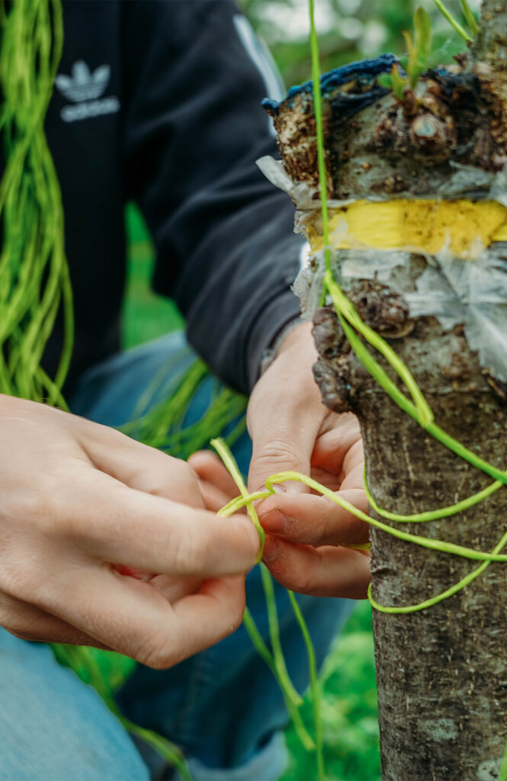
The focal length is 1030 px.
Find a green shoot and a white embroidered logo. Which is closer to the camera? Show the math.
Green shoot: pixel (418, 46), depth ≈ 46.7 cm
White embroidered logo: pixel (86, 92), depth ≈ 94.9 cm
Comparison: 46.7 < 94.9
Closer to the camera: green shoot
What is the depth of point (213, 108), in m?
0.958
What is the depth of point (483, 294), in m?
0.489
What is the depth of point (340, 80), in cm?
49.3
